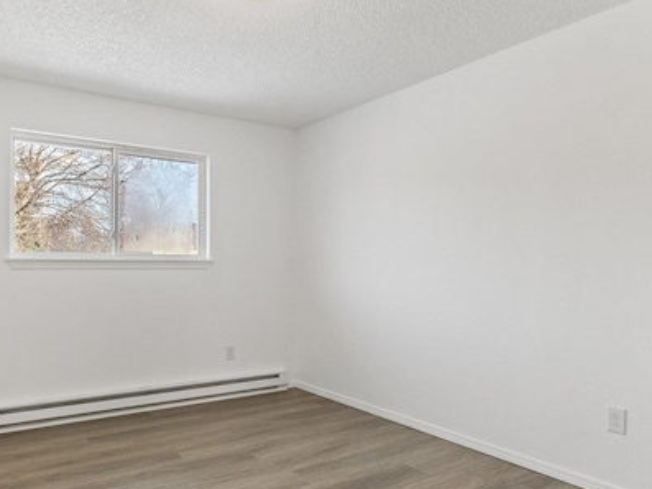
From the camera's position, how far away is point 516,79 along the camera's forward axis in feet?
10.3

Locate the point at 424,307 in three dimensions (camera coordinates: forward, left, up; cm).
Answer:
(358, -69, -46)

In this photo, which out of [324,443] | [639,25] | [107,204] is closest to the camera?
[639,25]

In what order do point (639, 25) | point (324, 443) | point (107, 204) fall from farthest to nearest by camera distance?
point (107, 204), point (324, 443), point (639, 25)

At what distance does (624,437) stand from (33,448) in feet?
11.0

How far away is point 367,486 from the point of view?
2.55 metres

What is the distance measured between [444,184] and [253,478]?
7.46 ft

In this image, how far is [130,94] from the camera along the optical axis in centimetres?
368

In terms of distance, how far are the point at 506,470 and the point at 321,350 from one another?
1916mm

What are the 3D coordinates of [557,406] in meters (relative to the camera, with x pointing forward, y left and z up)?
(2.84, -1.27, -0.91)

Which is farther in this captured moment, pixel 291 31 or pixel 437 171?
pixel 437 171

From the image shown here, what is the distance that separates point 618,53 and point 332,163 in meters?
2.24

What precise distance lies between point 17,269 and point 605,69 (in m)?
3.83

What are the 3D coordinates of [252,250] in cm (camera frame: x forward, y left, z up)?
(449, 71, -6)

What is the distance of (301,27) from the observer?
277cm

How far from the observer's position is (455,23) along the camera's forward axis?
112 inches

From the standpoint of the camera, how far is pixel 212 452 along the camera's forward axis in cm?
292

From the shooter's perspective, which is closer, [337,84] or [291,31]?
[291,31]

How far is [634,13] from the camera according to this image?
2669 millimetres

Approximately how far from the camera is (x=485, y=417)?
3.16 m

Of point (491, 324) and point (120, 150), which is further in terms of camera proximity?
point (120, 150)

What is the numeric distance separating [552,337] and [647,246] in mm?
666

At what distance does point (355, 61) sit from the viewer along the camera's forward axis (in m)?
3.28
